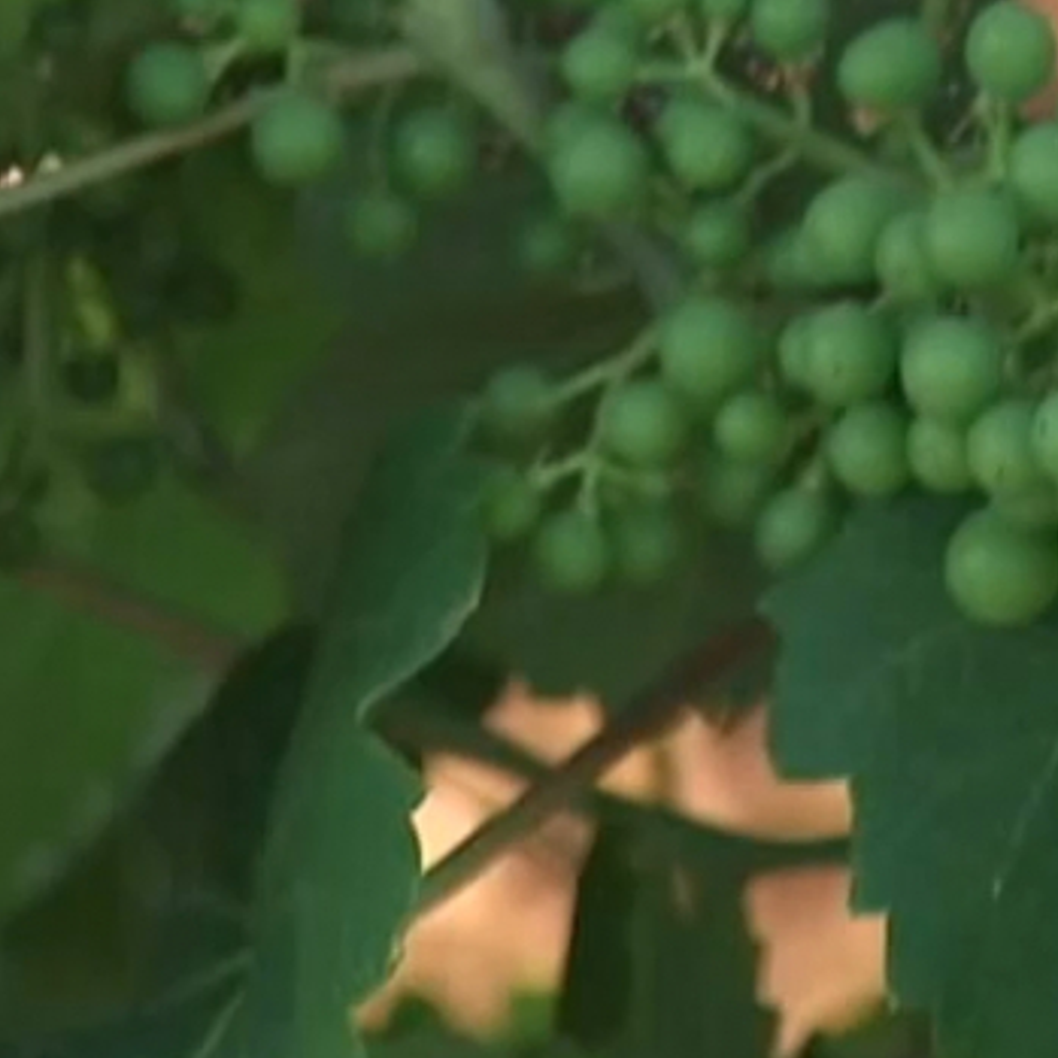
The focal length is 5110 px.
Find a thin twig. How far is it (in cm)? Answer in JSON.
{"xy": [595, 759], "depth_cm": 53.6}
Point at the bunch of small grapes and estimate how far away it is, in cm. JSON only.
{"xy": [959, 259], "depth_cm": 44.3}
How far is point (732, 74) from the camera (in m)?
0.490
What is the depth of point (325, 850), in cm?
46.7
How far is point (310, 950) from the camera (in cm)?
46.6
